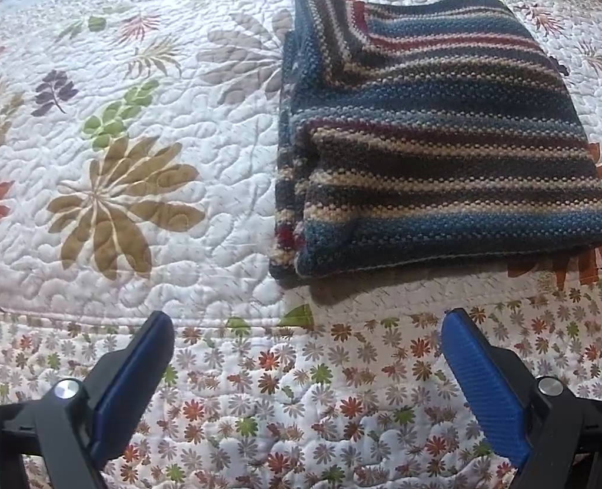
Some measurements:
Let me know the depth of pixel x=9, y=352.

216 millimetres

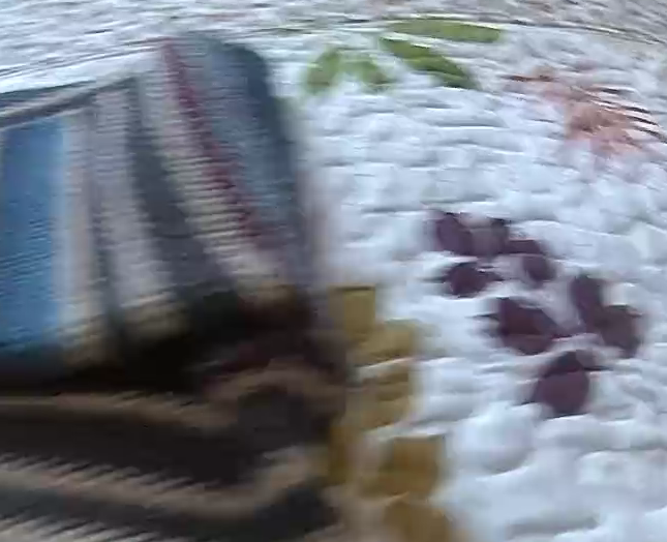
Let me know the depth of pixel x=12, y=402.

163 millimetres

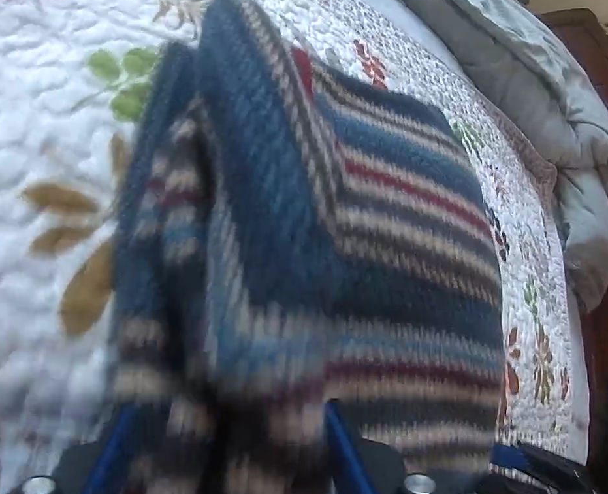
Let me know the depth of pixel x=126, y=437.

90 millimetres

